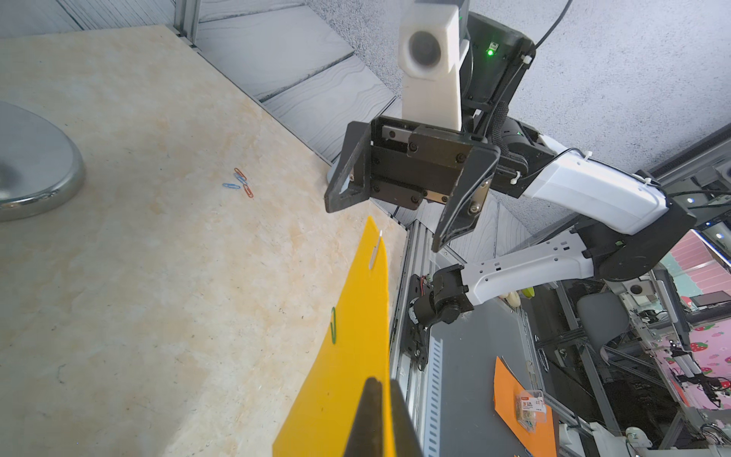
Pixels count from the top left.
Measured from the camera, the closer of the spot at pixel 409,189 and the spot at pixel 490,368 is the spot at pixel 409,189.
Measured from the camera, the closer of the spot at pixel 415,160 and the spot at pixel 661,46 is the spot at pixel 415,160.
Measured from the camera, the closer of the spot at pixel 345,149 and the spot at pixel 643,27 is the spot at pixel 345,149.
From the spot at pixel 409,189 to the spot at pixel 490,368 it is 24.4 in.
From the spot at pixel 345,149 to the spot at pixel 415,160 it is 2.4 in.
